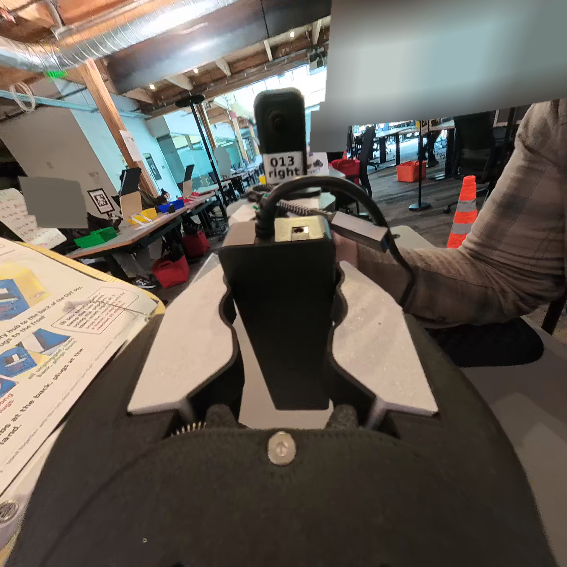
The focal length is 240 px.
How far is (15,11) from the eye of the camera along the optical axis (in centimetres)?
241.2

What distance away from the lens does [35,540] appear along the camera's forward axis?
0.041 metres

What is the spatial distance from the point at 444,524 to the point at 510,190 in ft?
1.165

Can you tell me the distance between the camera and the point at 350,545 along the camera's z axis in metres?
0.038

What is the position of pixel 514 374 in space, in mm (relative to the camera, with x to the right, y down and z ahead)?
(301, 118, 310)

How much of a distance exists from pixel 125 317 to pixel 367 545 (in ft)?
1.096

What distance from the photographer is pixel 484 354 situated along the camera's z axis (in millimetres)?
321

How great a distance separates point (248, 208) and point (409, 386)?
0.170m

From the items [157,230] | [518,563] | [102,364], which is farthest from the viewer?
[157,230]

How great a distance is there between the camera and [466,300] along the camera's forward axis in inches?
11.60

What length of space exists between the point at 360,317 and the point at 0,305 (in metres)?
0.363

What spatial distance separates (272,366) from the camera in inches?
5.55

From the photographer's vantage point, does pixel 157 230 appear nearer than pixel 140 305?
No

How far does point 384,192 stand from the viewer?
3964 mm

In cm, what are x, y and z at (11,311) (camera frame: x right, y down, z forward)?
(-28.6, 3.0, 25.0)

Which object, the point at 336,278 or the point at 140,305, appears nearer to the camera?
the point at 336,278

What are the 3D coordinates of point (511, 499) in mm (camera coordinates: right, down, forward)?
(43, 41, 45)

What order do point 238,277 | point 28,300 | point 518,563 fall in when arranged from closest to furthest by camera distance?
point 518,563
point 238,277
point 28,300

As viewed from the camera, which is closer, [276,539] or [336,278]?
[276,539]

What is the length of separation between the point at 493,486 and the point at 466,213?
5.176 ft

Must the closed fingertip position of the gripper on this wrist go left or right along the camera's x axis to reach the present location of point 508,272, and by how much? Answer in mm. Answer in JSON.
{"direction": "right", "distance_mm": 265}

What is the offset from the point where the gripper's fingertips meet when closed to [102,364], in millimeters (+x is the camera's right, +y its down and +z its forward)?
(-184, 93, 99)

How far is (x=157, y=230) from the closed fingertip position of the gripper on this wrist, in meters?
2.798

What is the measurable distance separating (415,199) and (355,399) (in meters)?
3.874

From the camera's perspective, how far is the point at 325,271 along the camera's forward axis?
0.102 metres

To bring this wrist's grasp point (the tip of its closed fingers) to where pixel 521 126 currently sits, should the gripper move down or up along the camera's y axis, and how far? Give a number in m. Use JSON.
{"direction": "up", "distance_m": 0.168}

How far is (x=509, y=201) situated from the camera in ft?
0.882
